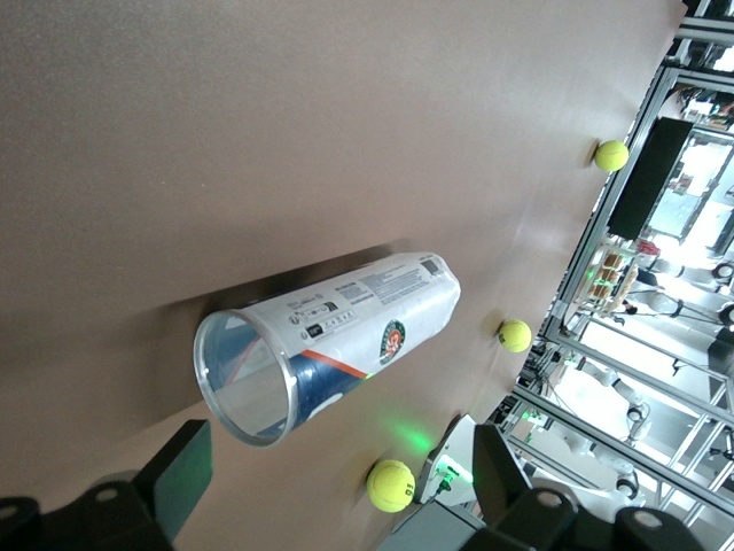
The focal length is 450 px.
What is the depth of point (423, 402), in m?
0.69
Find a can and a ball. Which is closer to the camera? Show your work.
Can: pixel (279, 358), depth ~ 22.1 cm
Ball: pixel (391, 482), depth ~ 58.8 cm
Comparison: 22.1 < 58.8
Closer to the camera: can
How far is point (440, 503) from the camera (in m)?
0.96
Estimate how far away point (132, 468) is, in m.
0.25
